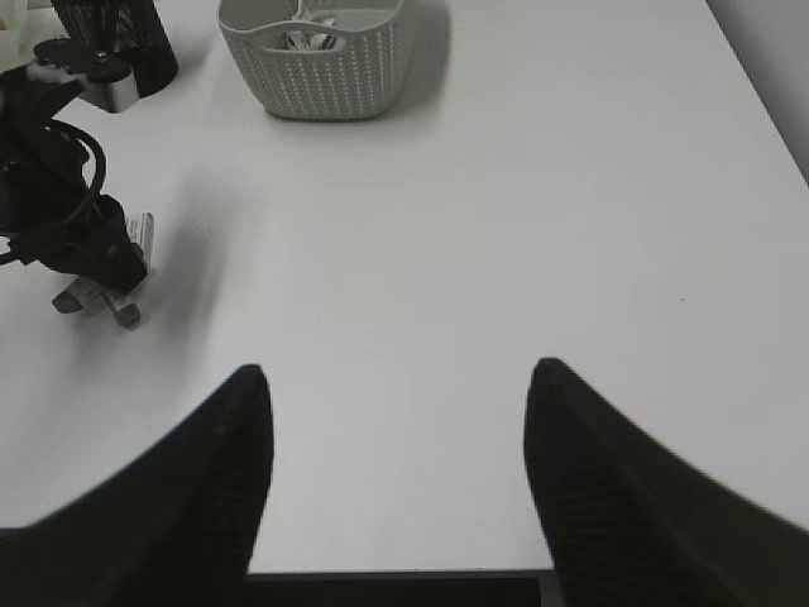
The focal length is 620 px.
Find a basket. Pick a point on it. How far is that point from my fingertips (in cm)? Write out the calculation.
Where the fingertips would meet: pixel (401, 410), depth ~ 12.1 cm
Basket: pixel (352, 81), depth ~ 49.0 cm
Forward = object depth - fingertip depth = 49.0 - 12.1 = 36.9 cm
Right of the fingertips ~ -4.2 cm
Down from the fingertips ~ -18.2 cm
Straight-line distance = sqrt(forward**2 + right**2 + down**2) = sqrt(36.9**2 + (-4.2)**2 + (-18.2)**2) = 41.4 cm
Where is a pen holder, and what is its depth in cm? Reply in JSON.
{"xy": [121, 28], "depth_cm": 53.9}
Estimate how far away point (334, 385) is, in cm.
37.4
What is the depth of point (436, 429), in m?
0.352
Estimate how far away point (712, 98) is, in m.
0.509
